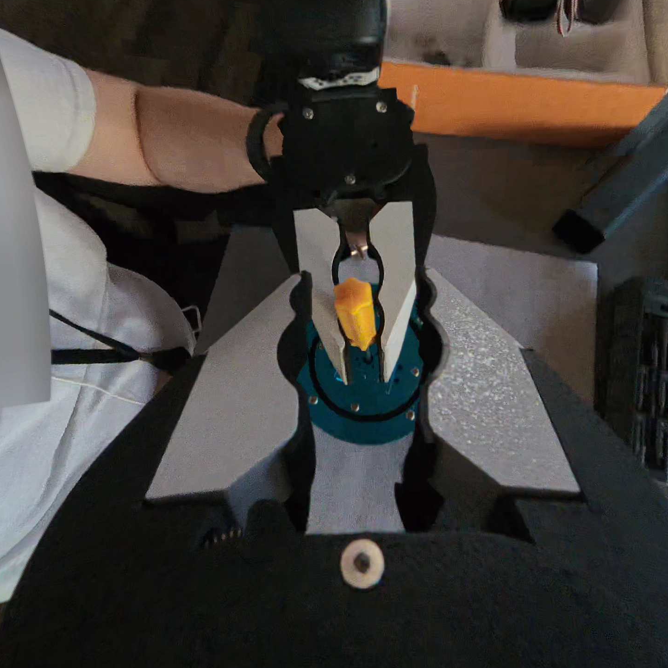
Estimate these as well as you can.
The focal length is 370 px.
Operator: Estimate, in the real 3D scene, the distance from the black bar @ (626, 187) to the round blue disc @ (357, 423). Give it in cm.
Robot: Just about 33.5 centimeters.
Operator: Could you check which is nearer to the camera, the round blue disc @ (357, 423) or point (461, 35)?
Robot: The round blue disc @ (357, 423), it seems.
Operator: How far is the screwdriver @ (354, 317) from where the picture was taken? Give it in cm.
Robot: Roughly 16.0 centimeters from the viewpoint.
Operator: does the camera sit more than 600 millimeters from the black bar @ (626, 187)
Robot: no
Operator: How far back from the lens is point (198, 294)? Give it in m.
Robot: I'd say 0.522 meters.
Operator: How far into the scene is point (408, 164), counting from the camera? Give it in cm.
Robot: I'd estimate 19.2 centimeters.
